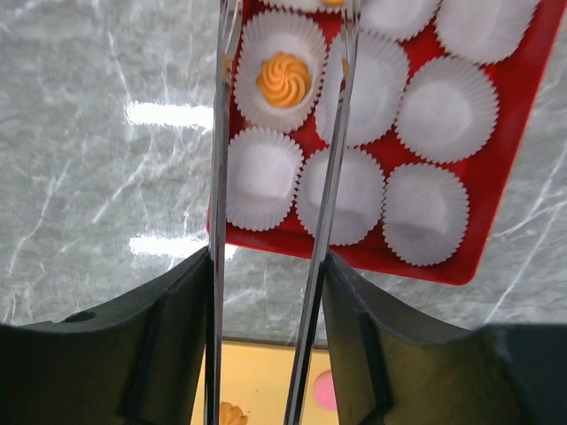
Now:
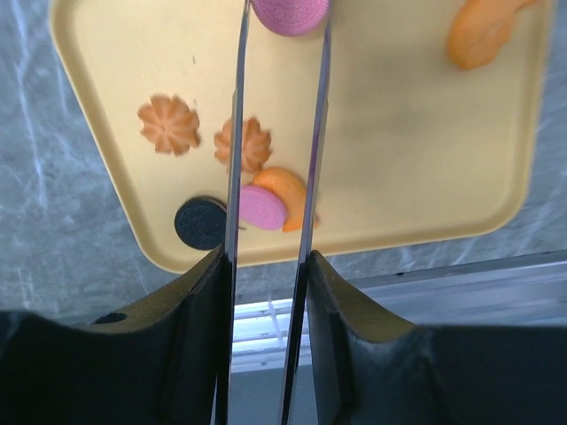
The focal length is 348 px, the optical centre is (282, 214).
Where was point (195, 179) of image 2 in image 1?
out of view
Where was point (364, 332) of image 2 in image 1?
on the gripper
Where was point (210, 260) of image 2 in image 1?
on the gripper
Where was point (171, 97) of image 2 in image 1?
[233, 405]
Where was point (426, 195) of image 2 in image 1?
out of view
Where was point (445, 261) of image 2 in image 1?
out of view
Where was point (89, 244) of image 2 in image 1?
out of view
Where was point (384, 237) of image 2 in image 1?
out of view
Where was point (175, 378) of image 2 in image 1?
on the gripper
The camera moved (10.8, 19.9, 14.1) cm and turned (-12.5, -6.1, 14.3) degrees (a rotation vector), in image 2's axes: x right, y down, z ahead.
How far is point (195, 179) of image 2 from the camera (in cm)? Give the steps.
Same point in image 1: out of view, so can't triangulate
Depth by eye ≈ 27.1 cm
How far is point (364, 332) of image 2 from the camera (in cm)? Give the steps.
Same point in image 1: it moves with the camera, so can't triangulate
Depth by eye ≈ 6.5 cm
